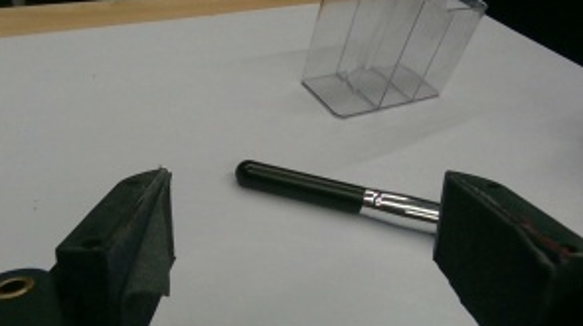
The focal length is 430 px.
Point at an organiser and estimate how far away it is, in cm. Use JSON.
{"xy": [390, 36], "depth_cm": 30.4}
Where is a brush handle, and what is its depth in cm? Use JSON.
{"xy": [309, 186], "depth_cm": 26.2}
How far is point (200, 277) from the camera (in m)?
0.218
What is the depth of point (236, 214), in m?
0.252
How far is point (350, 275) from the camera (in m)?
0.235
